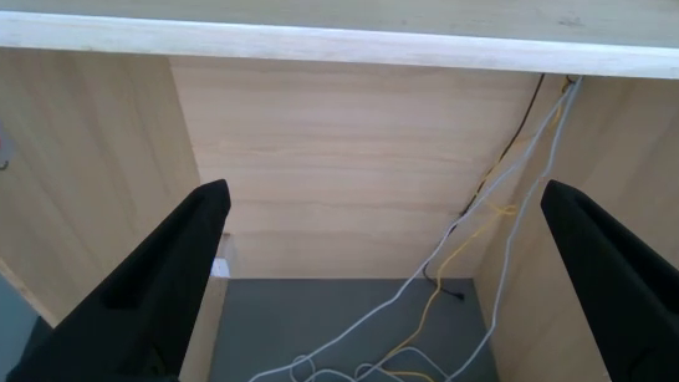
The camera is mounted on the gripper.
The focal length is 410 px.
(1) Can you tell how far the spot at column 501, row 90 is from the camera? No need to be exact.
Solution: I'd estimate 789 millimetres.
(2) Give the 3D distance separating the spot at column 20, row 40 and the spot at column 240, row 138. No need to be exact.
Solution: My estimate is 632 millimetres.
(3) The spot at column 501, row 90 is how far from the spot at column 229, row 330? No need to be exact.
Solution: About 886 millimetres, straight-line.
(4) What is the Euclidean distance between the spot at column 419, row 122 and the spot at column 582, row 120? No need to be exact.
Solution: They're about 299 millimetres apart.
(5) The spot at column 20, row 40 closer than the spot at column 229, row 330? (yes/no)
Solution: Yes
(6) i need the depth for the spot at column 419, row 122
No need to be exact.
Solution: That's 842 millimetres.
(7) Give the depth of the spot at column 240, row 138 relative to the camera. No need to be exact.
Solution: It's roughly 864 millimetres from the lens.
